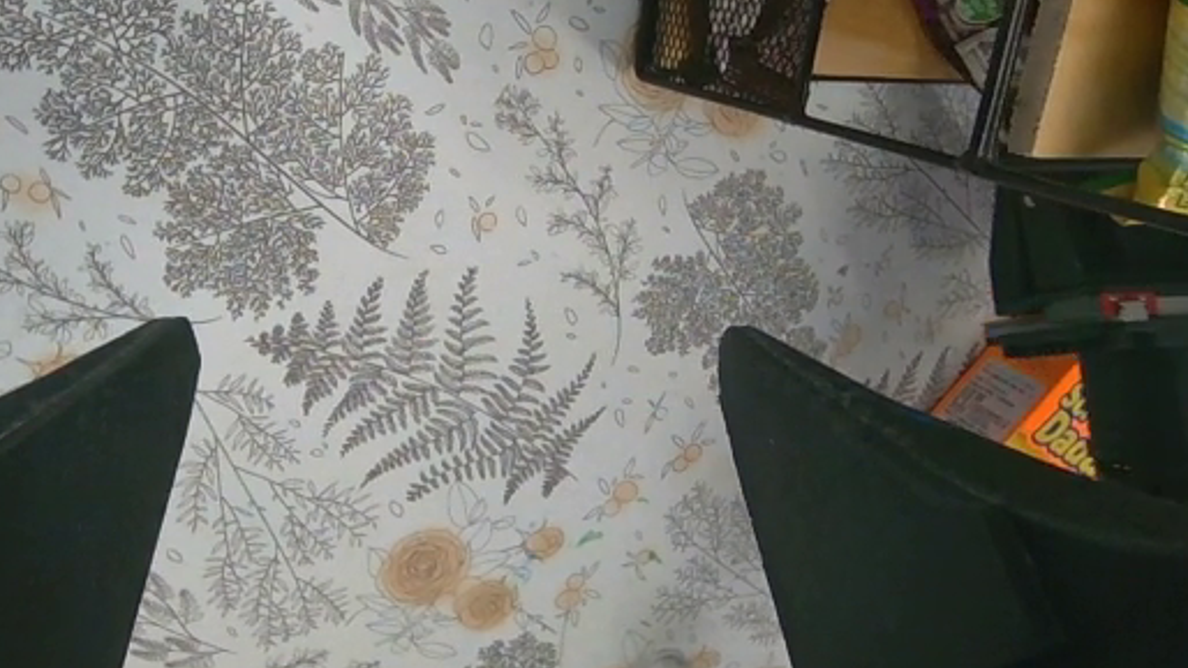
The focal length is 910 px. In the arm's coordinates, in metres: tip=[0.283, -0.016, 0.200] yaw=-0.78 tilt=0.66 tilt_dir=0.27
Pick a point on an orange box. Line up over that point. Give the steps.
Orange box: at (1018, 401)
Going straight down, the gripper lands at: (268, 134)
Offset right in the image: about 0.346 m
Offset up in the image: about -0.147 m
Image right, in the arm's axes = (cos(yaw), sin(yaw)) = (cos(-0.78), sin(-0.78)) = (0.711, -0.703)
Image up, in the arm's axes = (-sin(yaw), cos(yaw)) = (0.703, 0.711)
Move = offset right * image right + offset up * image up = 0.346 * (0.711, -0.703) + (-0.147) * (0.703, 0.711) = (0.143, -0.348) m
New position = tip + move = (0.283, -0.016) + (0.143, -0.348) = (0.426, -0.364) m
Distance to move = sqrt(0.143^2 + (-0.348)^2) = 0.376 m
Already lined up (within 0.02 m)? 0.376 >= 0.02, so no
